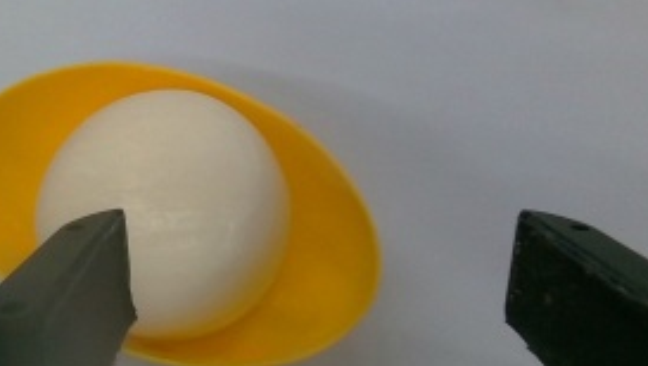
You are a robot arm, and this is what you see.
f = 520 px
Where along the depth axis is the ball at (x=186, y=207), counting from the camera?
A: 253 millimeters
B: 122 millimeters
C: 59 millimeters
D: 522 millimeters
B
Where along the depth axis is pixel (x=411, y=39), counting from the camera?
A: 110 millimeters
B: 213 millimeters
B
Where along the depth axis is the bowl at (x=328, y=279), counting from the camera?
A: 99 millimeters
B: 144 millimeters
B
